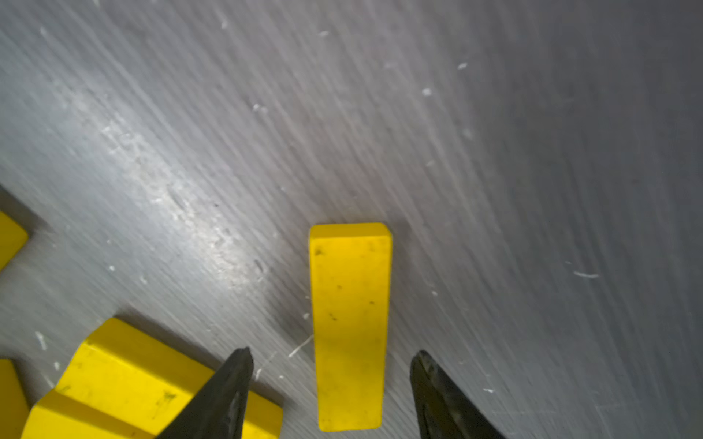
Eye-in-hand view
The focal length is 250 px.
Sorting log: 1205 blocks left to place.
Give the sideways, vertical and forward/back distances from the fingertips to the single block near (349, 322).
0.2 cm right, 1.4 cm up and 0.4 cm forward.
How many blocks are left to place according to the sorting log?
1205 blocks
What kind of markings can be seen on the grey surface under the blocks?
Pale streaks, specks and scratches
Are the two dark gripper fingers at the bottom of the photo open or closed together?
Open
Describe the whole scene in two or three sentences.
A yellow rectangular block lies by itself on a worn grey surface, near the middle of the view. More yellow blocks are partly visible at the left and lower left. Two dark gripper fingers reach in from the bottom edge, one on each side of the central block.
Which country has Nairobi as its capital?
Kenya
